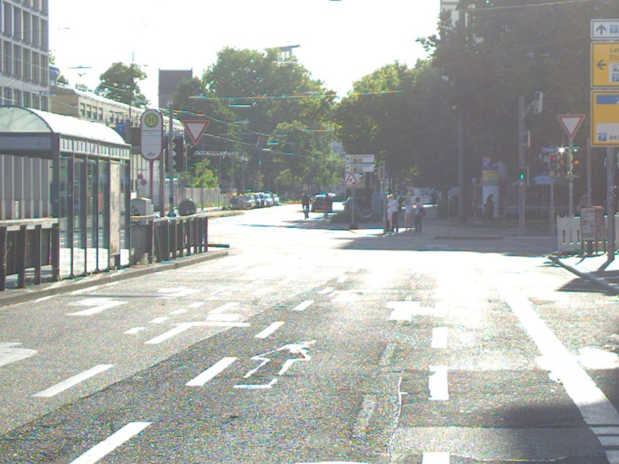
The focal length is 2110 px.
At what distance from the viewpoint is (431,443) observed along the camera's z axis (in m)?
13.6

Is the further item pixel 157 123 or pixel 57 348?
pixel 157 123

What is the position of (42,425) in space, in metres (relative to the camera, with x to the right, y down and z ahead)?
(-1.83, 1.32, 14.55)

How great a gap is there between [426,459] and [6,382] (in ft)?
19.9

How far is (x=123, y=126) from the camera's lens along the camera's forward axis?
4440 centimetres

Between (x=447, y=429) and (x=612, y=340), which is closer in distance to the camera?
(x=447, y=429)

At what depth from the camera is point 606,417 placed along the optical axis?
1506 cm

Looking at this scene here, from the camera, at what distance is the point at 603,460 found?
12.6 m

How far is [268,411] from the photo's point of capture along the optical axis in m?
15.6

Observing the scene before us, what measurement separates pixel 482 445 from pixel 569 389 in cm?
426

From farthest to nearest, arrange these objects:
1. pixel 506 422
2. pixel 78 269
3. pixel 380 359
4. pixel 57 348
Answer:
pixel 78 269 > pixel 57 348 > pixel 380 359 > pixel 506 422

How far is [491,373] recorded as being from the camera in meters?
19.3

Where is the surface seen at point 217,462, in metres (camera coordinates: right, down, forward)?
(-0.54, 1.33, 12.32)

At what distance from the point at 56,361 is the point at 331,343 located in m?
3.83

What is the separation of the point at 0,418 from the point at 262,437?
7.05ft

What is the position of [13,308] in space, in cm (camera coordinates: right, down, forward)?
(-402, 103, 2879)

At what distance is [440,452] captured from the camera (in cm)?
1302

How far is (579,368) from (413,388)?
2710 millimetres

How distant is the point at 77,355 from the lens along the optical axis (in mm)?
21156

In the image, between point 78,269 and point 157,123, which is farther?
point 157,123

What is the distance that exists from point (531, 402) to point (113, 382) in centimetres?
373

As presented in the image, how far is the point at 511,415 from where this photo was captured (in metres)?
15.2

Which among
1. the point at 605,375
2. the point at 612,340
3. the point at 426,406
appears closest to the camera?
the point at 426,406
